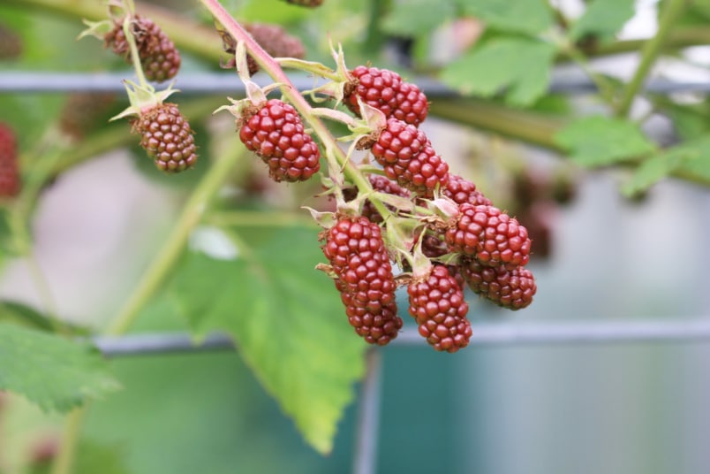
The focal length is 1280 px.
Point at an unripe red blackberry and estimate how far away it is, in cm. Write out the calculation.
Pixel: (364, 278)
Opposite edges: (343, 217), (384, 344)
Apparent span = √((384 − 343)² + (344 − 217)²) = 133 px
Actual span ≈ 3.1 cm
Distance from the camera = focal length × actual span ÷ apparent span = 1280 × 3.1 ÷ 133 = 29.8 cm
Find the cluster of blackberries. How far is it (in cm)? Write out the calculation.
Pixel: (443, 239)
Opposite edges: (361, 66), (470, 337)
Apparent span = √((470 − 361)² + (337 − 66)²) = 292 px
Actual span ≈ 6.8 cm
Distance from the camera = focal length × actual span ÷ apparent span = 1280 × 6.8 ÷ 292 = 29.8 cm
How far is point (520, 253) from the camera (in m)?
0.294
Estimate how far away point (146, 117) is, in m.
0.313
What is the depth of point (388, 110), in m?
0.308
